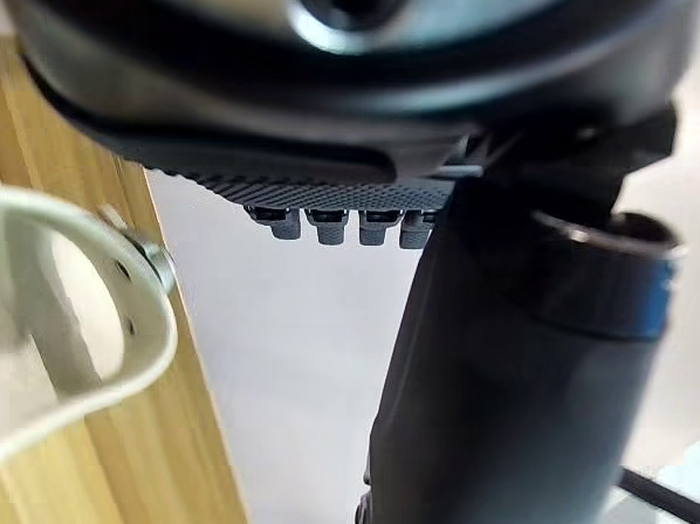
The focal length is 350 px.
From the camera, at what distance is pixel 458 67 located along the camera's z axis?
4.0cm

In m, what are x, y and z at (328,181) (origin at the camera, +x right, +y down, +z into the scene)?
(-0.004, -0.014, 0.061)

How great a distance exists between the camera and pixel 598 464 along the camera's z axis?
5.4cm

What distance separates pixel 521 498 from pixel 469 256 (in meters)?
0.042

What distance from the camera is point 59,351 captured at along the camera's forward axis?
0.582ft

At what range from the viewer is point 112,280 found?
0.581ft

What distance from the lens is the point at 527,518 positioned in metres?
0.057

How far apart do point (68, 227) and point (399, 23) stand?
0.614 ft

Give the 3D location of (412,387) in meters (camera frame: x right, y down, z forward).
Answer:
(0.012, 0.023, 0.063)

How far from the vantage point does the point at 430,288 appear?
61 mm

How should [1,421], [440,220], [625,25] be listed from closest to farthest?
[625,25]
[440,220]
[1,421]

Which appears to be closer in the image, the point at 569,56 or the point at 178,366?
the point at 569,56

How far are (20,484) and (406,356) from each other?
22.4 cm

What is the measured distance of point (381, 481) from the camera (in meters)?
0.071

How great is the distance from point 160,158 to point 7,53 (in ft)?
0.698

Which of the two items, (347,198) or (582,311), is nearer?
(582,311)

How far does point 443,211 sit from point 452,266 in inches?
0.43

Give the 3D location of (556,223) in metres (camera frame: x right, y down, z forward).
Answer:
(0.028, -0.005, 0.047)

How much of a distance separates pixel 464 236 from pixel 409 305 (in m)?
0.019

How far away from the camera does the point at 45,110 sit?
188 millimetres

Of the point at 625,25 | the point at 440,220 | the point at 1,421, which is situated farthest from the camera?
the point at 1,421

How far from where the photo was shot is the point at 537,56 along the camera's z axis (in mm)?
38
